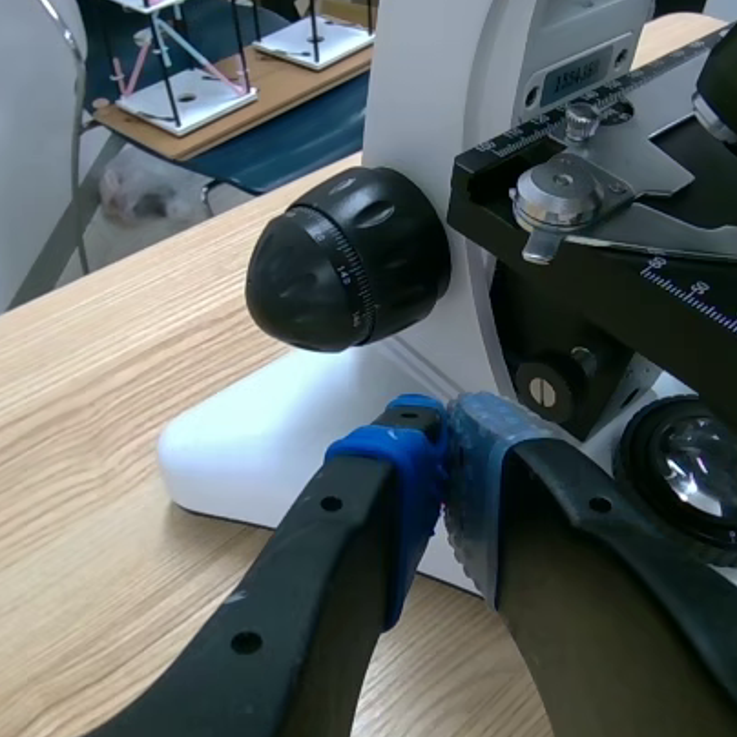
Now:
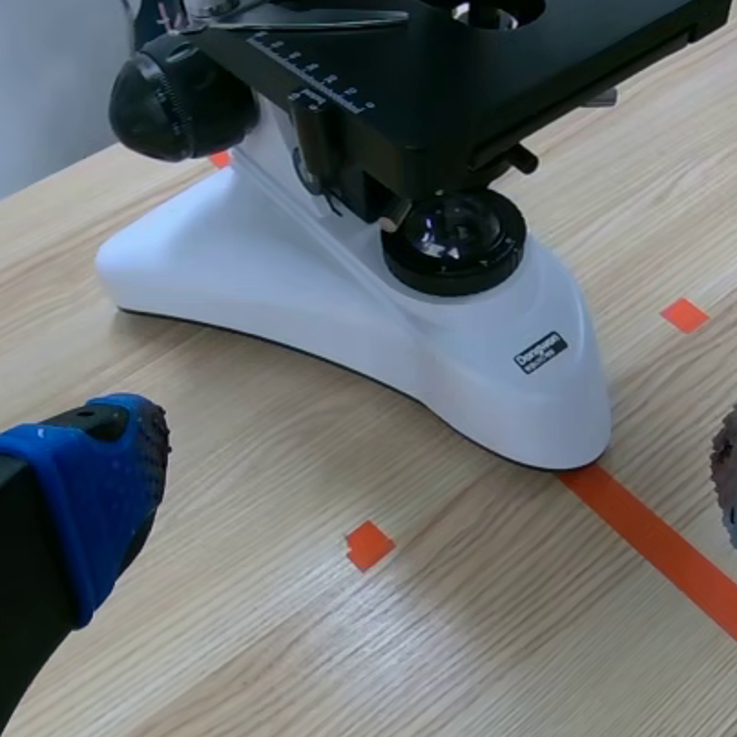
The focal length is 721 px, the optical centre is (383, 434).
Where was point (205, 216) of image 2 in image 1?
[326, 402]
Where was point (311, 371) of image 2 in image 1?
[457, 606]
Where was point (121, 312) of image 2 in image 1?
[177, 510]
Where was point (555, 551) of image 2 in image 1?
out of view
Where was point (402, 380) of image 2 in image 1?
hidden
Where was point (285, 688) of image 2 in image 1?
out of view
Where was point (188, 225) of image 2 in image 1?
[303, 413]
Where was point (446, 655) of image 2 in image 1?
out of view
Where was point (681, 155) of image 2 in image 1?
out of view
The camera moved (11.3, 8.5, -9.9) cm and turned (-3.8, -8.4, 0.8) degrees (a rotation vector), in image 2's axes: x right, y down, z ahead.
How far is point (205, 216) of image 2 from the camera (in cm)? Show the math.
In image 1: (326, 402)
Lens distortion: small
Corrected for the turn = (326, 402) rotated by (3.8, 8.4, -0.8) degrees = (431, 354)
Disparity in x = 431 − 205 = 226 px
Pixels from centre = 431 − 383 = 48 px
Depth = (focal length × move right − pixels from centre × move ahead) / disparity = (721 × 11.3 − 48 × (-9.9)) / 226 = (8147.3 − (-475.2)) / 226 = 8622.5 / 226 = 38.2 cm
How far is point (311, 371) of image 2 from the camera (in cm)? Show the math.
In image 1: (457, 606)
Lens distortion: small
Corrected for the turn = (457, 606) rotated by (3.8, 8.4, -0.8) degrees = (567, 558)
Disparity in x = 567 − 311 = 256 px
Pixels from centre = 567 − 383 = 184 px
Depth = (focal length × move right − pixels from centre × move ahead) / disparity = (721 × 11.3 − 184 × (-9.9)) / 256 = (8147.3 − (-1821.6)) / 256 = 9968.9 / 256 = 38.9 cm
